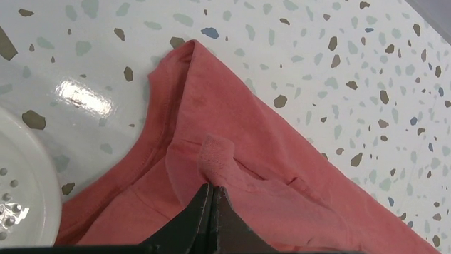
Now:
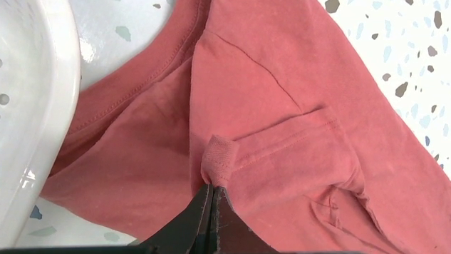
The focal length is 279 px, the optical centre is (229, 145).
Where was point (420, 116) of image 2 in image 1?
[380, 180]
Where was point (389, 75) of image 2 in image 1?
[342, 149]
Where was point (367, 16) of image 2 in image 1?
[314, 104]
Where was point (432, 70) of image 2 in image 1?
[385, 140]
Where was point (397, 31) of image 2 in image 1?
[345, 112]
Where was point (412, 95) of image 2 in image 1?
[369, 162]
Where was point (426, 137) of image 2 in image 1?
[389, 198]
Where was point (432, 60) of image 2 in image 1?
[384, 131]
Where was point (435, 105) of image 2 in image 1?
[394, 169]
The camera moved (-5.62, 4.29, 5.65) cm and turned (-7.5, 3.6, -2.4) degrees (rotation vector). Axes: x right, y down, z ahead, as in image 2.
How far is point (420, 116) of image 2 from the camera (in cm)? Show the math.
Same point in image 1: (380, 180)
Lens distortion: small
With the camera's turn undone = (380, 180) rotated by (7.5, -3.6, 2.4) degrees = (356, 148)
Parallax in x = 356 - 420 = -64 px
Pixels from centre = 356 - 229 = 127 px
Depth = (focal length * move right - pixels from centre * move ahead) / parallax = (279 * (-5.62) - 127 * 5.65) / (-64) = (-1567.98 - 717.55) / (-64) = -2285.53 / (-64) = 35.7 cm
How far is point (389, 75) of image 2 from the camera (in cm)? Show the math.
Same point in image 1: (342, 149)
Lens distortion: small
With the camera's turn undone = (342, 149) rotated by (7.5, -3.6, 2.4) degrees = (323, 117)
Parallax in x = 323 - 389 = -66 px
Pixels from centre = 323 - 229 = 94 px
Depth = (focal length * move right - pixels from centre * move ahead) / parallax = (279 * (-5.62) - 94 * 5.65) / (-66) = (-1567.98 - 531.1) / (-66) = -2099.08 / (-66) = 31.8 cm
